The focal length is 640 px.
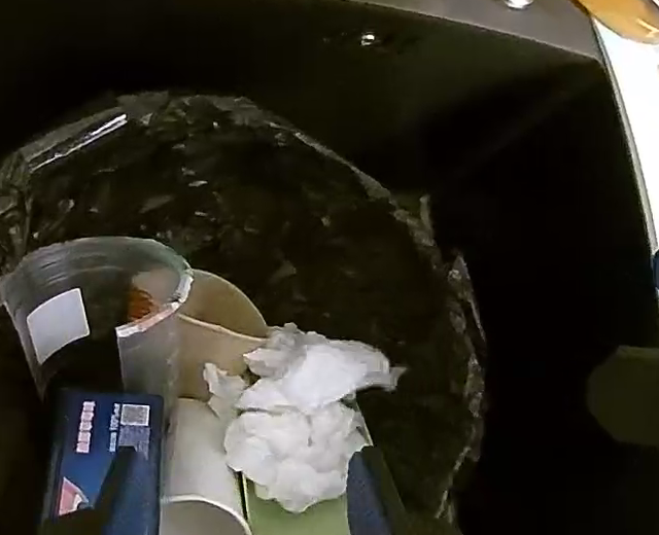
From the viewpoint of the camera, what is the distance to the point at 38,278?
0.285 metres

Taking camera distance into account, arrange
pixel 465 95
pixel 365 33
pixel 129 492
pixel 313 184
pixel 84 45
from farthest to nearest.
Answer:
1. pixel 465 95
2. pixel 313 184
3. pixel 365 33
4. pixel 84 45
5. pixel 129 492

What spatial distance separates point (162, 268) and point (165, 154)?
5.6 cm

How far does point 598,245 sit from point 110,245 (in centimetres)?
25.3

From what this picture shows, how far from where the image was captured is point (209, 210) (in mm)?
345

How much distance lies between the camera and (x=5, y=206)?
0.230 metres

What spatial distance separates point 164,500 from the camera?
258 millimetres

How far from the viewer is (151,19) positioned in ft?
0.819

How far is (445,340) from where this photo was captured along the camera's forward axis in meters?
0.298

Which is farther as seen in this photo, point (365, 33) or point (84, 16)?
point (365, 33)

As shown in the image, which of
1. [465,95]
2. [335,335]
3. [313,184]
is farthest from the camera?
[335,335]

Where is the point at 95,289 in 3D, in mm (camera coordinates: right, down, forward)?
(-123, 11, 319)

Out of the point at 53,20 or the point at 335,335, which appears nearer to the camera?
the point at 53,20

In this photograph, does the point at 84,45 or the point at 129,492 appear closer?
the point at 129,492

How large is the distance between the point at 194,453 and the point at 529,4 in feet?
0.931

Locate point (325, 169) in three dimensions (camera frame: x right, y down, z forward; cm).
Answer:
(-0.1, -4.6, 29.7)

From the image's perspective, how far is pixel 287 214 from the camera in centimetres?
33.7

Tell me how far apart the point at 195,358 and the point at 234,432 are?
0.163 ft

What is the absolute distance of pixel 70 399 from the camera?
261mm

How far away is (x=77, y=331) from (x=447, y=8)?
249mm

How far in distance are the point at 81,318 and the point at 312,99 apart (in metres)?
0.169

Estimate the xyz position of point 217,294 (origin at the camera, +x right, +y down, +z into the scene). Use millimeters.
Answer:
(-64, 16, 362)

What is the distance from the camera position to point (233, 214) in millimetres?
349
